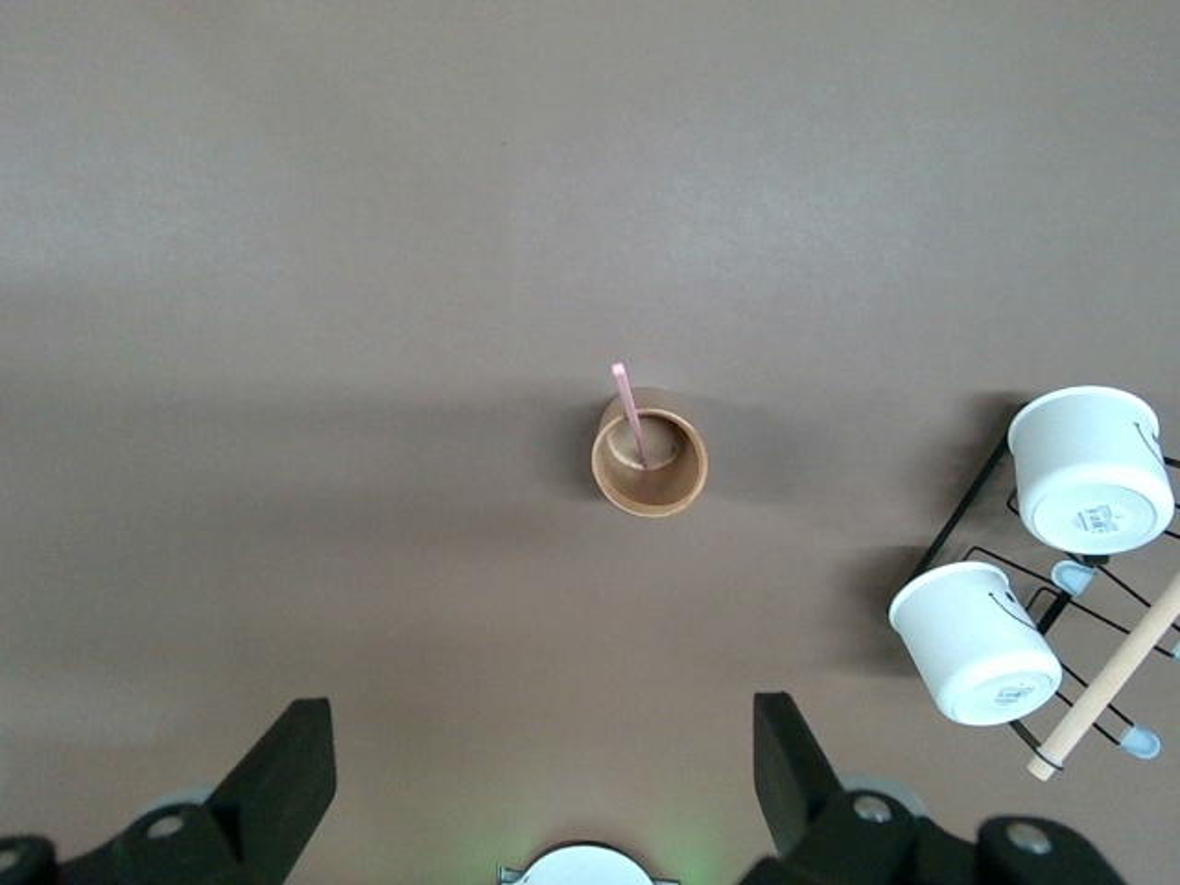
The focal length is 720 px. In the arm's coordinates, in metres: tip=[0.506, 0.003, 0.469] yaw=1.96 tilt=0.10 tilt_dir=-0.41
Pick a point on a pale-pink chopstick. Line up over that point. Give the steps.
Pale-pink chopstick: at (629, 401)
Where the gripper would land: (613, 429)
Offset right in the picture: about 0.012 m
Offset up in the picture: about 0.022 m
Picture right, in the arm's axes = (cos(yaw), sin(yaw)) = (cos(1.96), sin(1.96)) = (-0.379, 0.925)
Picture up, in the arm's axes = (-sin(yaw), cos(yaw)) = (-0.925, -0.379)
Move = offset right * picture right + offset up * picture up = 0.012 * (-0.379, 0.925) + 0.022 * (-0.925, -0.379) = (-0.025, 0.003) m
Goal = tip + move = (0.506, 0.003) + (-0.025, 0.003) = (0.481, 0.006) m
Length of the move = sqrt((-0.025)^2 + 0.003^2) = 0.025 m
Lined up to begin with (within 0.02 m)? 0.025 >= 0.02, so no
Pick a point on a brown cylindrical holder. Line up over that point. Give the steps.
Brown cylindrical holder: at (660, 489)
Where the gripper would land: (613, 429)
Offset right in the picture: about 0.036 m
Offset up in the picture: about -0.049 m
Picture right, in the arm's axes = (cos(yaw), sin(yaw)) = (cos(1.96), sin(1.96)) = (-0.379, 0.925)
Picture up, in the arm's axes = (-sin(yaw), cos(yaw)) = (-0.925, -0.379)
Move = offset right * picture right + offset up * picture up = 0.036 * (-0.379, 0.925) + (-0.049) * (-0.925, -0.379) = (0.032, 0.052) m
Goal = tip + move = (0.506, 0.003) + (0.032, 0.052) = (0.538, 0.055) m
Length of the move = sqrt(0.032^2 + 0.052^2) = 0.061 m
Lined up to begin with (within 0.02 m)? 0.061 >= 0.02, so no
